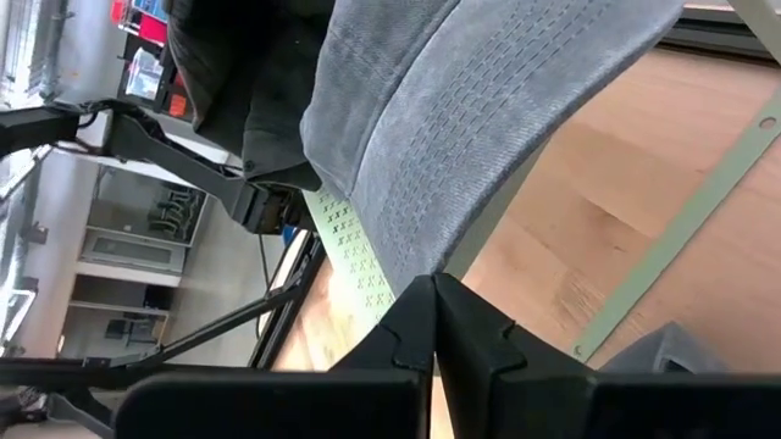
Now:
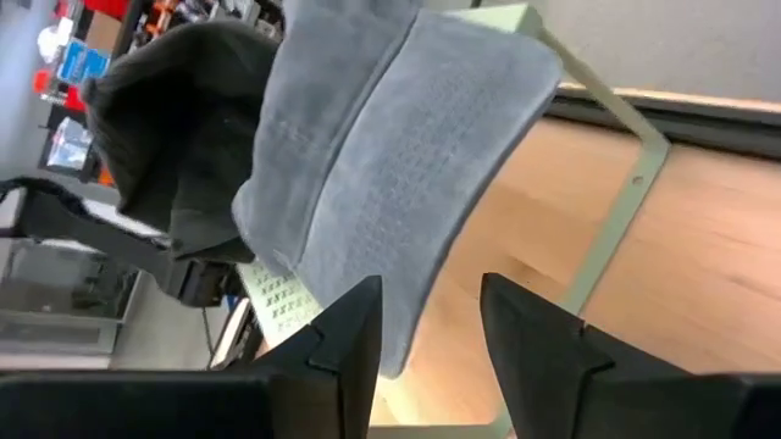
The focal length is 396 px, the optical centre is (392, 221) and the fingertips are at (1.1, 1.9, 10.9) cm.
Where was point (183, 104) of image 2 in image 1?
[257, 20]
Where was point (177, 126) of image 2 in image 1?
[251, 44]
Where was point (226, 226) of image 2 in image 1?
[295, 150]
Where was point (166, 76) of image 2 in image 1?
out of view
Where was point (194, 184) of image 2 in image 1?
[266, 106]
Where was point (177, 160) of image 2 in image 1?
[251, 80]
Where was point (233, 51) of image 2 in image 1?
out of view
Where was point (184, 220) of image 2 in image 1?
[256, 141]
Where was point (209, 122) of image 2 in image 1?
[281, 42]
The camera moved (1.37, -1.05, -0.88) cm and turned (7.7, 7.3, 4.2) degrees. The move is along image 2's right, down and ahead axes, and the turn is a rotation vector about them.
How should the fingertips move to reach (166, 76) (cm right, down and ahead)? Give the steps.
In image 1: out of view, so can't triangulate
Estimated depth ≈ 25.7 cm
Right of the camera ≈ -14.8 cm
Down from the camera ≈ -9.6 cm
Offset = (right, down, depth) - fingertips = (-14.8, -9.6, 25.7) - (1.1, 1.9, 10.9) = (-15.9, -11.5, 14.8) cm
Between the fingers? no
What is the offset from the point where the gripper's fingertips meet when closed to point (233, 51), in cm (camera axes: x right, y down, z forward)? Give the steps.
In image 1: out of view, so can't triangulate
Estimated depth ≈ 25.5 cm
Right of the camera ≈ -10.3 cm
Down from the camera ≈ -11.1 cm
Offset = (right, down, depth) - fingertips = (-10.3, -11.1, 25.5) - (1.1, 1.9, 10.9) = (-11.4, -13.0, 14.6) cm
Between the fingers? no
